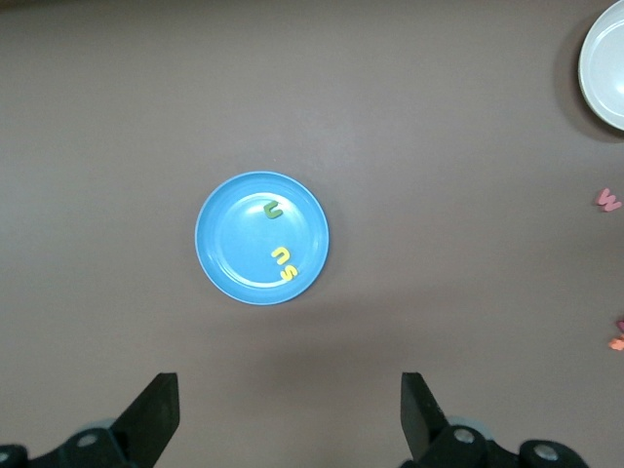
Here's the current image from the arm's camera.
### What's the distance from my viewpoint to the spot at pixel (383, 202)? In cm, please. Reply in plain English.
That's 57.6 cm.

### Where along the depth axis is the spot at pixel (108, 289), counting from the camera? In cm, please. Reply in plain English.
Maybe 59.1 cm.

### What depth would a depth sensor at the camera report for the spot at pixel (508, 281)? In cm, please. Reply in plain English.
I'd estimate 57.9 cm.

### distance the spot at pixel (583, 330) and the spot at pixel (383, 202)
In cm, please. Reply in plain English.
36.9 cm or so.

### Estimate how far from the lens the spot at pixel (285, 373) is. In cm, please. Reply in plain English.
Roughly 59.3 cm.

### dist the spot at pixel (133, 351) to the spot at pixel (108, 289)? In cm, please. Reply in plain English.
~10.6 cm

